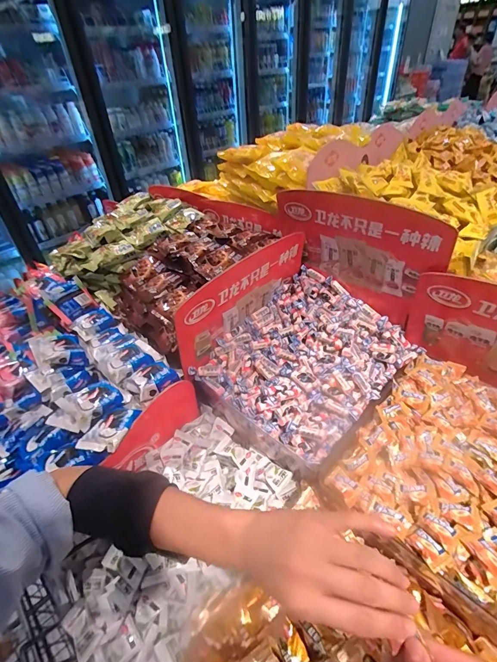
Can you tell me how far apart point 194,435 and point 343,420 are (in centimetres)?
23.6

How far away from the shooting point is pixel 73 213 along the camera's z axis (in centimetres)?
222.9

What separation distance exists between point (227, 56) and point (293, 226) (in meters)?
2.30

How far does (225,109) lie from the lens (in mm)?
2419

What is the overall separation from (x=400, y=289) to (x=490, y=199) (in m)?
0.25

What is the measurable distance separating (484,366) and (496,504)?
0.675ft

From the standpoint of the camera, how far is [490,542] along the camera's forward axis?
1.135 ft

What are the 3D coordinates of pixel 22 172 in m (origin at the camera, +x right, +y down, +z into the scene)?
(-1.279, -0.897, 1.907)

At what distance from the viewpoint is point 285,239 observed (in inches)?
21.66

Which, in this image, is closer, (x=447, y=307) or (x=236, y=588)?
(x=236, y=588)

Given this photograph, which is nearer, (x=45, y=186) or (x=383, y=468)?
(x=383, y=468)

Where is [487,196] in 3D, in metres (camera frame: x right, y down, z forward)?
(0.418, -0.236, 0.591)

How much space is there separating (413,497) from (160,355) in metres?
0.40

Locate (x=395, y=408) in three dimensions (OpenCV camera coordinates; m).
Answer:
(0.203, 0.107, 0.466)

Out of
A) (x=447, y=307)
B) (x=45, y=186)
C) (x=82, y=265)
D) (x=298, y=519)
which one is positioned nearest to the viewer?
(x=298, y=519)

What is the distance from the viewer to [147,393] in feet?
1.62

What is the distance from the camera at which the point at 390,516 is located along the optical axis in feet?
1.20

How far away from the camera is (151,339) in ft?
1.90

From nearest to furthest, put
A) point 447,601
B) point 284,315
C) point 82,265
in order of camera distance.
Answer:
point 447,601
point 284,315
point 82,265

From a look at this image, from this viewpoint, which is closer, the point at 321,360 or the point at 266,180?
the point at 321,360

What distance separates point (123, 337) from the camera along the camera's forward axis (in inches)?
23.79

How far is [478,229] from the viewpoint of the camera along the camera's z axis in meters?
0.52

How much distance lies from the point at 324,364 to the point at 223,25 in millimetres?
2530
